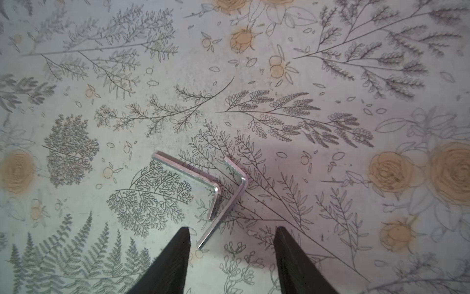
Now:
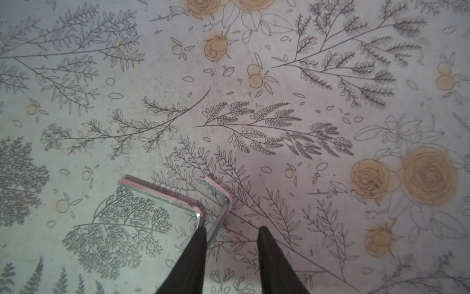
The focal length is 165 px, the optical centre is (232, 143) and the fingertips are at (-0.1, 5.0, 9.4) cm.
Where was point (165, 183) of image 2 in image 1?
[190, 160]
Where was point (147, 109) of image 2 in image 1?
[178, 95]
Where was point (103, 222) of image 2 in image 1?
[138, 189]
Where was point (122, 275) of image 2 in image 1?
[151, 235]
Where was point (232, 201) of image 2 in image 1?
[247, 181]
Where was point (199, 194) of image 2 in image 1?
[218, 172]
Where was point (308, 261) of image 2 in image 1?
[318, 245]
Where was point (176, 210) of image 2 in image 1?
[198, 184]
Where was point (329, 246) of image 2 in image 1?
[341, 234]
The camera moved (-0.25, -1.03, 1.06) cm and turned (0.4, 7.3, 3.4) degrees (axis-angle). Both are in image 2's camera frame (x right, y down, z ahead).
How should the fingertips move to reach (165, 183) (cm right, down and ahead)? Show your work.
Match in image 1: (190, 160)
Lens distortion: small, but non-square pixels can throw off triangulation
Depth by eye ≈ 11.8 cm
Right of the camera ≈ -4.8 cm
Down from the camera ≈ 2.7 cm
Offset = (right, down, depth) - fingertips = (-4.8, 2.7, 11.8) - (-0.1, 5.0, 9.4) = (-4.7, -2.3, 2.4) cm
If I closed now, would that point be between the fingertips? no
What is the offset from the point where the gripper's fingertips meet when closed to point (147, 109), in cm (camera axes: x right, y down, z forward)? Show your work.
Match in image 1: (178, 95)
Lens distortion: small, but non-square pixels can throw off triangulation
Depth by eye ≈ 12.3 cm
Right of the camera = (x - centre x) · depth / focal length = (147 - 232) · 12.3 / 165 = -6.3 cm
Down from the camera = (y - centre y) · depth / focal length = (109 - 143) · 12.3 / 165 = -2.5 cm
Offset = (right, down, depth) - fingertips = (-6.3, -2.5, 12.3) - (-0.1, 5.0, 9.4) = (-6.2, -7.5, 2.9) cm
If I closed now, would that point be between the fingertips? no
